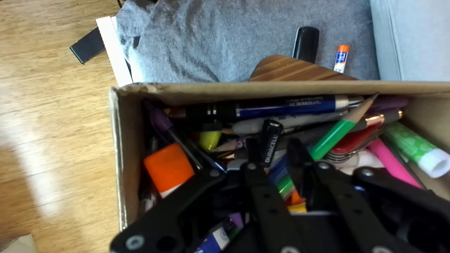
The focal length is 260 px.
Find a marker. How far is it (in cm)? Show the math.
Pixel: (307, 104)
Edges: (168, 115), (361, 100)
Size in pixels = √((361 - 168)² + (115 - 100)²) = 194 px
Real size ≈ 13.5 cm
Distance from the camera = focal length × real size / size in pixels = 260 × 13.5 / 194 = 18.1 cm
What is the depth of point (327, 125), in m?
0.18
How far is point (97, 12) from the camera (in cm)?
104.6
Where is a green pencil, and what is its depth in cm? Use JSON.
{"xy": [346, 124], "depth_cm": 17.3}
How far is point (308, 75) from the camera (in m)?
0.25
